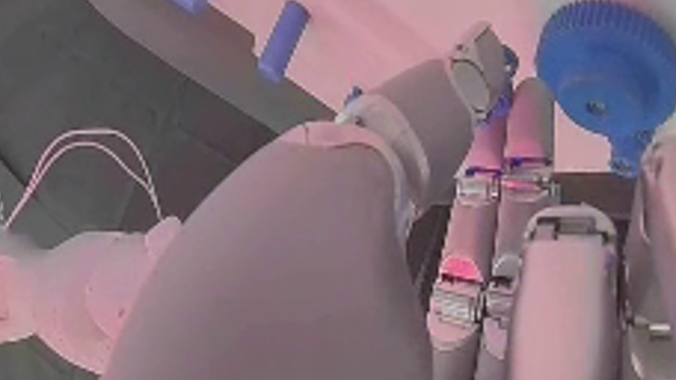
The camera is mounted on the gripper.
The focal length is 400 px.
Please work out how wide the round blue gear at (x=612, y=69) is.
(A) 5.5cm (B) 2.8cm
(A)
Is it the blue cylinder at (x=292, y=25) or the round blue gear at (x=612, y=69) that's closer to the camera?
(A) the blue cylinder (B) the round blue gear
(B)
